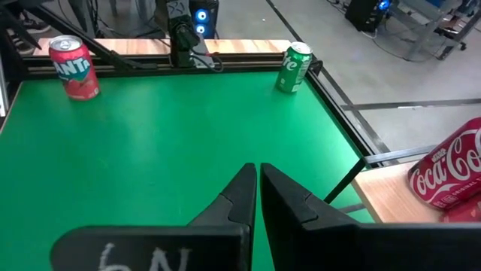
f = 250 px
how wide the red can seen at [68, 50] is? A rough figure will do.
7 centimeters.
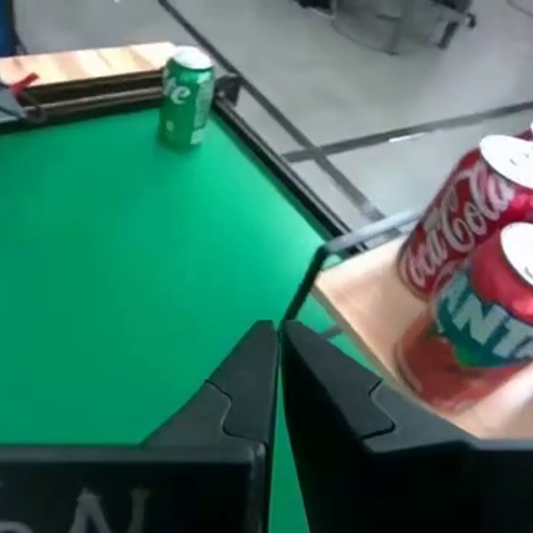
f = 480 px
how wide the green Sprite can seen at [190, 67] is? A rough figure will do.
6 centimeters.
